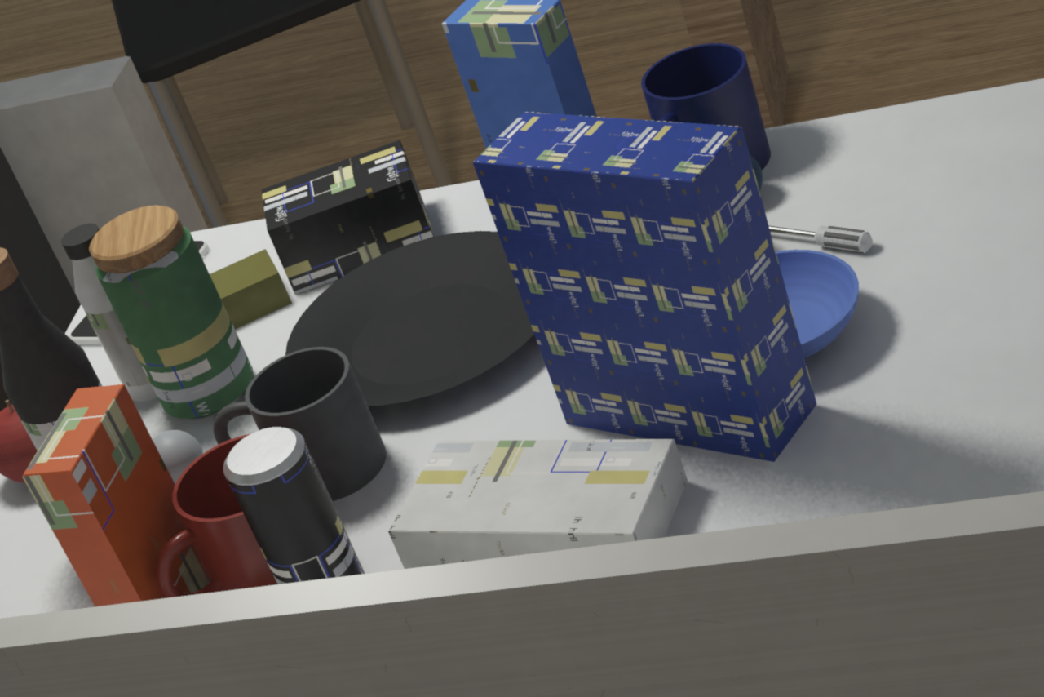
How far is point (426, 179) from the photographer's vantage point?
3.634 m

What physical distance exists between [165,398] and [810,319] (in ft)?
1.617

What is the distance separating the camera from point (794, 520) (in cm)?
124.9

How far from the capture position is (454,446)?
53.34 inches

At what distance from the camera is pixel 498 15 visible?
5.175ft

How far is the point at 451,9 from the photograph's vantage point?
420.5cm

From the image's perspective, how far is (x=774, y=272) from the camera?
4.165 feet

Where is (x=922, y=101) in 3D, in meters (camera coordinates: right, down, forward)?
(0.318, -0.196, 1.609)

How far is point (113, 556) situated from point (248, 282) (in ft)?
1.321

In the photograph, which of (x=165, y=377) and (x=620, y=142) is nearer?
(x=620, y=142)

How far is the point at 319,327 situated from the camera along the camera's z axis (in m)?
1.571

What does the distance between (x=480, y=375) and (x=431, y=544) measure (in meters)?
0.215

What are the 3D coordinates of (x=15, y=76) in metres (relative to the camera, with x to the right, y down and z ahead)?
(-1.156, -0.621, 4.620)

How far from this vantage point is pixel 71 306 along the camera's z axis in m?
3.245

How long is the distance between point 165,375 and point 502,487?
341 mm

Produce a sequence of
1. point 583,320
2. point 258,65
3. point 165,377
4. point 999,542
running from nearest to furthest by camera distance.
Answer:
point 999,542 → point 583,320 → point 165,377 → point 258,65

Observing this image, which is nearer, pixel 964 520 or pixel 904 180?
pixel 964 520
